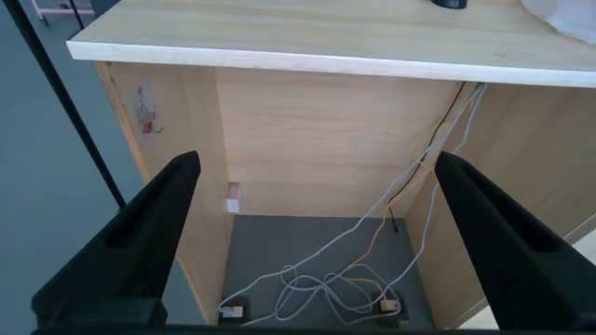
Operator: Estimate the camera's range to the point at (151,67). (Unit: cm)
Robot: 45.7 centimetres.
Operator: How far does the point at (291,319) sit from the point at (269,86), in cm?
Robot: 78.0 centimetres.
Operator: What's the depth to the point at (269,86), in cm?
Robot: 89.8 centimetres.
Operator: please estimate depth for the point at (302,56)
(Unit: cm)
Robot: 32.9 centimetres.
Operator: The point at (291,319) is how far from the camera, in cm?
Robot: 109.4 centimetres.
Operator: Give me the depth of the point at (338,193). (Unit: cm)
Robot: 125.1 centimetres.
